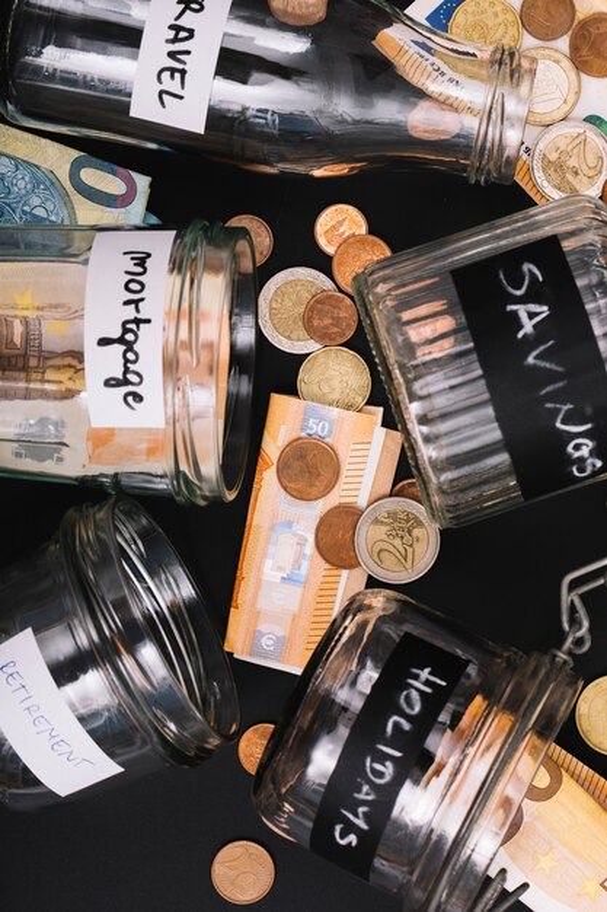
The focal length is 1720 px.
Given 10 in, is the euro coin at (396, 541) nearer the camera than that? Reply YES or NO.
NO
Report the depth value at the copper cent coin at (307, 468).
20.4 in
Is the glass jar at (411, 749) at less than 10 in from the camera? Reply YES or NO.
NO
